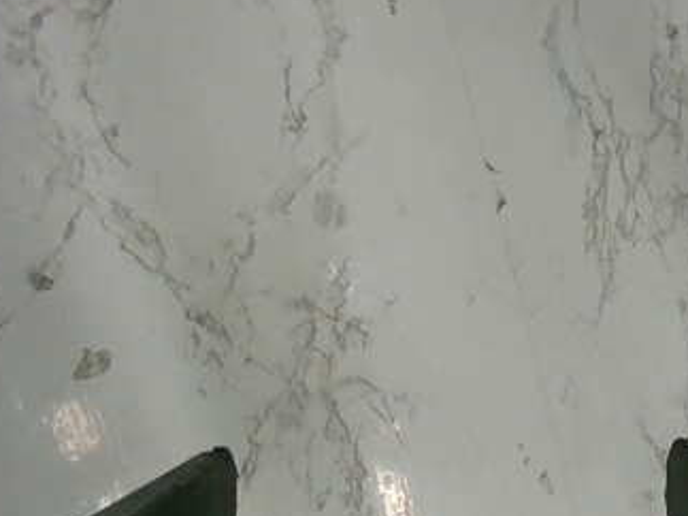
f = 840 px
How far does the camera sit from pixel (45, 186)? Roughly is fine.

24 cm

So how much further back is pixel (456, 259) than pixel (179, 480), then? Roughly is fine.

19 cm

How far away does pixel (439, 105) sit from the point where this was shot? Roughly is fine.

32 cm

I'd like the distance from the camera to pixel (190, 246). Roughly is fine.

25 cm

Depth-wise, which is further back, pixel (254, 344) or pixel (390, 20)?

Pixel (390, 20)

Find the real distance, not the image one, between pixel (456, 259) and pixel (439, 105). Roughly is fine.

6 cm

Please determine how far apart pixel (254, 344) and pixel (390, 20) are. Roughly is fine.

13 cm

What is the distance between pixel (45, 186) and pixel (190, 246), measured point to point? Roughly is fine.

4 cm

